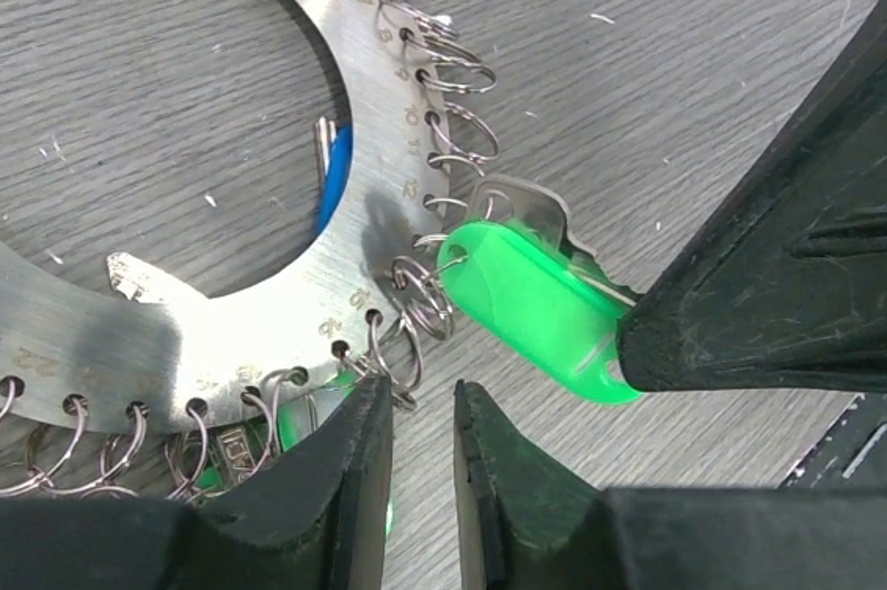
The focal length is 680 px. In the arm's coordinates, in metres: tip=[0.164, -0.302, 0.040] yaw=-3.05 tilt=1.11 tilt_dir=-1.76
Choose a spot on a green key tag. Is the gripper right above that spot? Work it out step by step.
Green key tag: pixel (517, 291)
Where the gripper would land: (374, 400)
Gap right in the picture ~ 0.004 m
Gap up in the picture ~ 0.019 m
Picture right, in the arm's axes = (cos(yaw), sin(yaw)) = (cos(-3.05), sin(-3.05)) = (-0.996, -0.091)
Picture up, in the arm's axes = (-sin(yaw), cos(yaw)) = (0.091, -0.996)
Move = gap right * picture right + gap up * picture up = 0.004 * (-0.996, -0.091) + 0.019 * (0.091, -0.996) = (-0.002, -0.019) m
Goal = tip + move = (0.164, -0.302) + (-0.002, -0.019) = (0.162, -0.321) m
Length of the move = sqrt((-0.002)**2 + (-0.019)**2) = 0.019 m
Lined up (within 0.02 m)? 0.019 < 0.02, so yes
